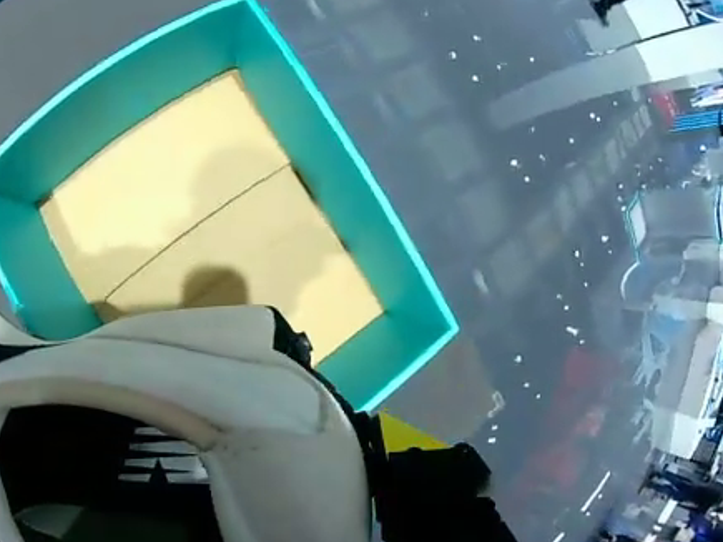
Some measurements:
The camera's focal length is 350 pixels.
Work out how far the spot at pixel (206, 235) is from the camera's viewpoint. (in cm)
35.4 cm
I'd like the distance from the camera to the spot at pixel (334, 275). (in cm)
41.0 cm
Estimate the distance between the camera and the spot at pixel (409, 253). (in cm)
29.5 cm
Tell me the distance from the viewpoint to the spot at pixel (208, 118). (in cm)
34.5 cm
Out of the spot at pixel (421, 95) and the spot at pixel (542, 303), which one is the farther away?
the spot at pixel (542, 303)
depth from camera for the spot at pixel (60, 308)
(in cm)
23.6 cm
